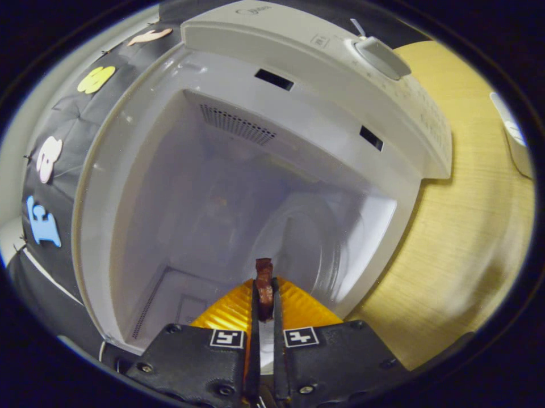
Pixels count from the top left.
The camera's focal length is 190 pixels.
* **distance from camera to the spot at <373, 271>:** 14 cm
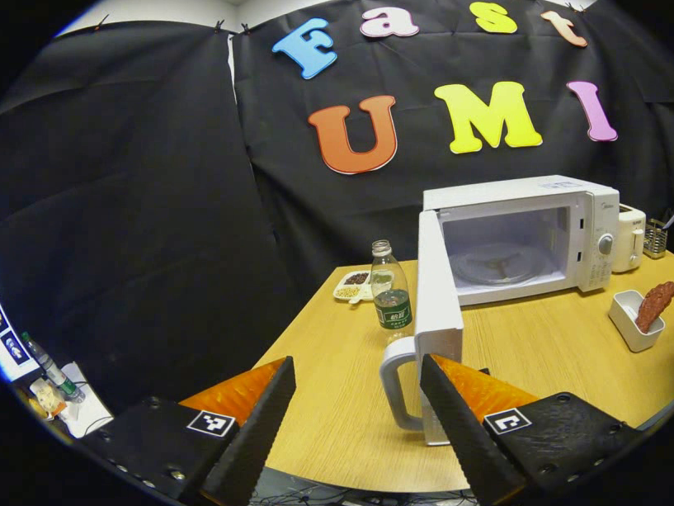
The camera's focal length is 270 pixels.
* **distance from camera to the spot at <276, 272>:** 93 cm
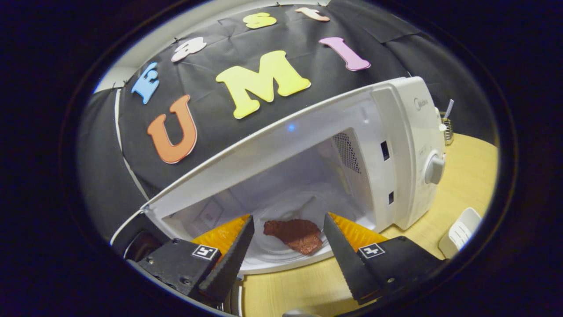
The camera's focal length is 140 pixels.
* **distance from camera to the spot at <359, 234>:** 9 cm
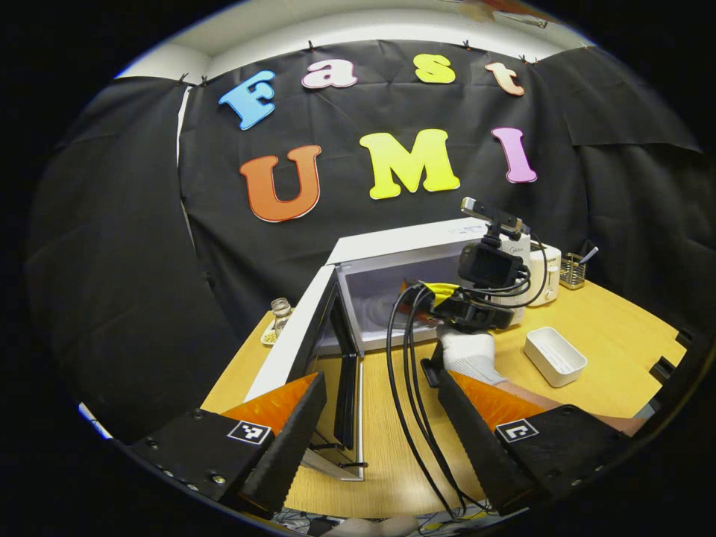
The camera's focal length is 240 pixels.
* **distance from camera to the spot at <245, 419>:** 8 cm
